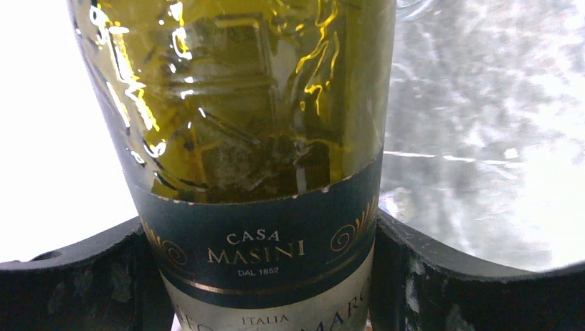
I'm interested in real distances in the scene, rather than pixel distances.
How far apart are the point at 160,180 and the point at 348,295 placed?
2.31 inches

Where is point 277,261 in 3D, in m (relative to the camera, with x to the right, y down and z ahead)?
(-0.003, 0.021, 0.069)

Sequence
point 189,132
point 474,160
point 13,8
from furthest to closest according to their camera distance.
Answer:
point 13,8, point 474,160, point 189,132

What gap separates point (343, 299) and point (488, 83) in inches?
11.87

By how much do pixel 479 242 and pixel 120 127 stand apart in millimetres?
337

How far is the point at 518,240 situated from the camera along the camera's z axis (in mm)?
276

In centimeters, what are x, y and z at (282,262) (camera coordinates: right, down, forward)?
(-0.2, 2.2, 6.9)

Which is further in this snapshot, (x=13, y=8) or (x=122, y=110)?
(x=13, y=8)

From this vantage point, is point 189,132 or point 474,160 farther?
point 474,160

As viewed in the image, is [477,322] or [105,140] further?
[105,140]

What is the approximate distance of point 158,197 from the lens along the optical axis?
2.59 inches

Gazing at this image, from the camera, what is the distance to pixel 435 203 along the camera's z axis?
34.6 cm

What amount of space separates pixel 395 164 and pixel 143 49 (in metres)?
0.38

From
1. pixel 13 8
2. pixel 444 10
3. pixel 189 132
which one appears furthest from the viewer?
pixel 13 8

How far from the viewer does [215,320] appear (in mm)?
78

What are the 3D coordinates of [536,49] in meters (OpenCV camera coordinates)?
(0.211, -0.100, 0.266)

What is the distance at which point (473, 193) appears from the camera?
12.21 inches

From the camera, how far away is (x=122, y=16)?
53mm

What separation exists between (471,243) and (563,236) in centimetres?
7.6

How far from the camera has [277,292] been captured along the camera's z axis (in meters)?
0.07

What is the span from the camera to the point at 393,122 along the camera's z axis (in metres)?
0.40

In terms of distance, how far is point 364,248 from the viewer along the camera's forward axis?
0.279 ft

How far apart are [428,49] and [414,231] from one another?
0.32 meters
